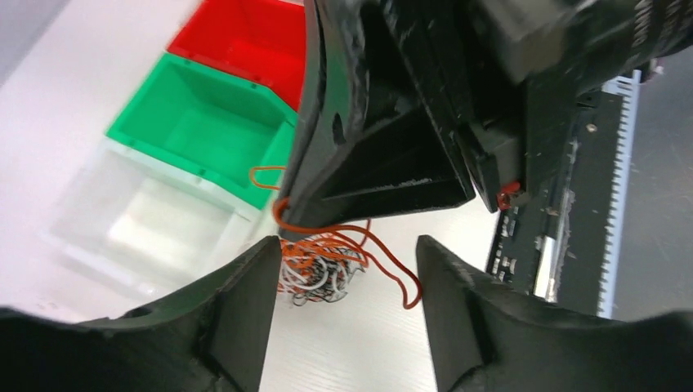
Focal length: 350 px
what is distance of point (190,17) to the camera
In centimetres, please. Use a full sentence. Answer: From where the picture was taken, point (190,17) is about 42.1 centimetres away.
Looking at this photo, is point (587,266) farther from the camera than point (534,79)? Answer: yes
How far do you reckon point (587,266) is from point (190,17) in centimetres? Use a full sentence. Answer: A string stretched from point (587,266) to point (190,17) would measure 54.4 centimetres.
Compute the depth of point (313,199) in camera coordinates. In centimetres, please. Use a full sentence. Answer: The distance between the lens and point (313,199) is 12.3 centimetres.
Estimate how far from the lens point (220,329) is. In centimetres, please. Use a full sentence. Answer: The camera depth at point (220,329) is 7.8 centimetres.
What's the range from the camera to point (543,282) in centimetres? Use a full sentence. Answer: The camera depth at point (543,282) is 38.6 centimetres.
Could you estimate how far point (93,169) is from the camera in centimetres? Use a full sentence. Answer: The z-distance from the camera to point (93,169) is 36.8 centimetres.
